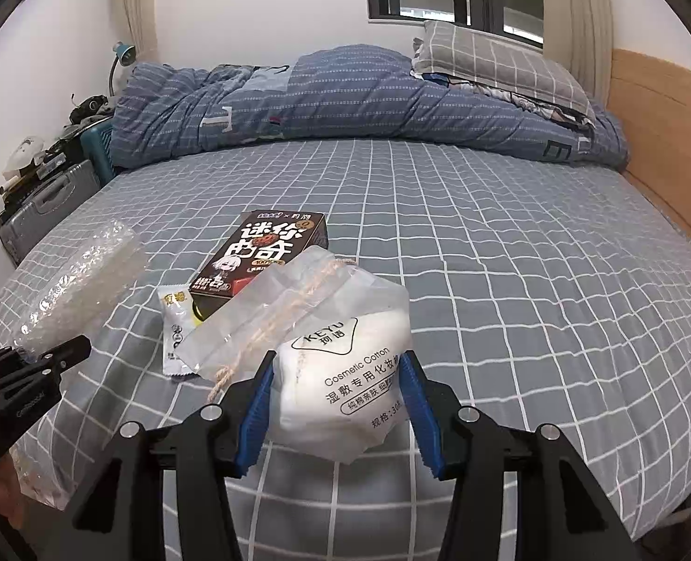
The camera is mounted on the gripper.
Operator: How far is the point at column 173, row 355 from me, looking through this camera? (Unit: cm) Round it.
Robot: About 22 cm from the camera.
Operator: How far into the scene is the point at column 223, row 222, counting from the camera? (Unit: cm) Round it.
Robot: Somewhere near 42 cm.
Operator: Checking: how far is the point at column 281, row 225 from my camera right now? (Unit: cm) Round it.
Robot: It's 30 cm away.
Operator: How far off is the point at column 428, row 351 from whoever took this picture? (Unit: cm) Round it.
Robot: 23 cm.
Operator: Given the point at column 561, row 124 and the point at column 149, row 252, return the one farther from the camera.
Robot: The point at column 561, row 124 is more distant.
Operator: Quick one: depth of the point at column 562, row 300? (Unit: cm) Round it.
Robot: Somewhere near 27 cm.
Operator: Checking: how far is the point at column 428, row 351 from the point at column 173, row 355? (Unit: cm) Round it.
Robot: They're about 23 cm apart.
